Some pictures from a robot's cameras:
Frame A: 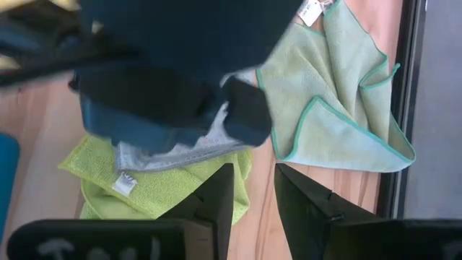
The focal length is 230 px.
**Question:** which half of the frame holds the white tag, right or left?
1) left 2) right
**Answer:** 1

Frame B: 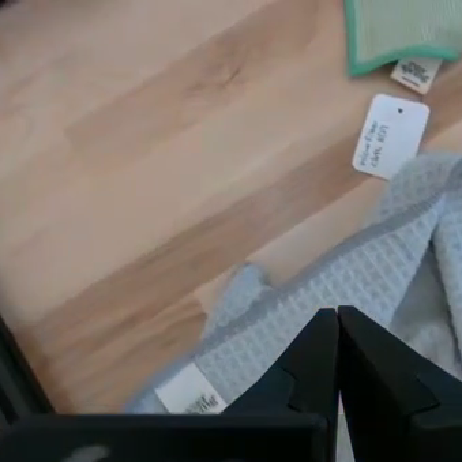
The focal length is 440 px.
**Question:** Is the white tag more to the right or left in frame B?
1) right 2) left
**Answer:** 1

